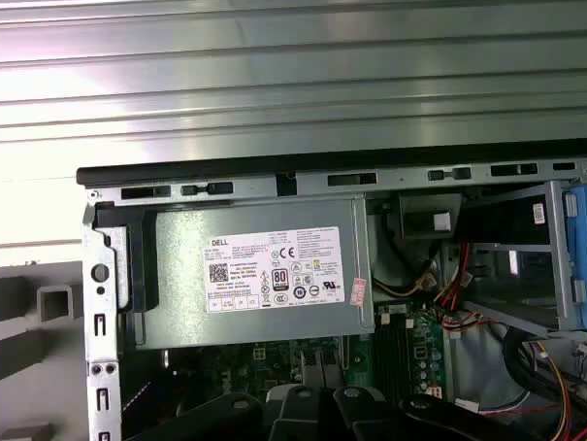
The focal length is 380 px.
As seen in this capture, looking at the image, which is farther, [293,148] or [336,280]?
[293,148]

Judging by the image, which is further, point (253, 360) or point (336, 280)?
point (253, 360)

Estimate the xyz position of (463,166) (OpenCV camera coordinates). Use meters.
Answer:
(0.094, -0.030, 0.211)

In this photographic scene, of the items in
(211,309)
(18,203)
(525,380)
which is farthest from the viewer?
(18,203)

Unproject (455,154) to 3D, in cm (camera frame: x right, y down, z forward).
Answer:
(9.0, -3.6, 21.1)

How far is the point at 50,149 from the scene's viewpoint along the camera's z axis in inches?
14.83

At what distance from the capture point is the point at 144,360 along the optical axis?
251 mm

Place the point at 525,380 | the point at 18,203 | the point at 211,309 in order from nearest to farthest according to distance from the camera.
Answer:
1. the point at 211,309
2. the point at 525,380
3. the point at 18,203

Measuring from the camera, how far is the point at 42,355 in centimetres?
35.9

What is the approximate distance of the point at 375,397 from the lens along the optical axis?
0.358 feet

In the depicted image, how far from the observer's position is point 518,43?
39.1cm

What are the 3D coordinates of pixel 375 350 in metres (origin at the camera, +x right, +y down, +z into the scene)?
(0.075, 0.119, 0.351)

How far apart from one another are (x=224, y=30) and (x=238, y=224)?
26.1 centimetres

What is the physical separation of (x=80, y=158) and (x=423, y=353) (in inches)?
14.81

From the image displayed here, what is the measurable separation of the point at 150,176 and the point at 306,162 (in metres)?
0.084

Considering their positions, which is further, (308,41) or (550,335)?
(308,41)

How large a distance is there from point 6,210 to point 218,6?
291 mm

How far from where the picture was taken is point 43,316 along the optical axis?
0.324m

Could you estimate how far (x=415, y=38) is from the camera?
38.9 cm

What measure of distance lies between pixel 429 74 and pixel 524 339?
0.860 ft

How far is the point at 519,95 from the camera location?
0.388 meters

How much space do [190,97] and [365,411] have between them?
1.157 feet

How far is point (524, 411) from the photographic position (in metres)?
0.357
